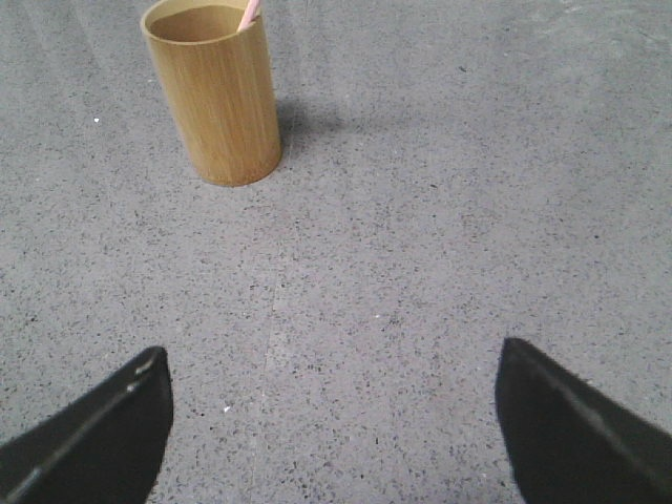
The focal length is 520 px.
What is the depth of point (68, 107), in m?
0.52
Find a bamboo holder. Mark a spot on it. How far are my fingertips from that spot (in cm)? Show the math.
Where the fingertips would meet: pixel (345, 381), depth ≈ 11.7 cm
Bamboo holder: pixel (213, 67), depth ≈ 34.9 cm
Ahead = object depth − fingertip depth = 34.9 − 11.7 = 23.2 cm
Right of the fingertips ≈ -8.3 cm
Down from the fingertips ≈ -14.7 cm
Straight-line distance = √(ahead² + right² + down²) = √(23.2² + (-8.3)² + (-14.7)²) = 28.7 cm
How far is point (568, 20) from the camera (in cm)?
58.9
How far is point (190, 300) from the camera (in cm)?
36.4
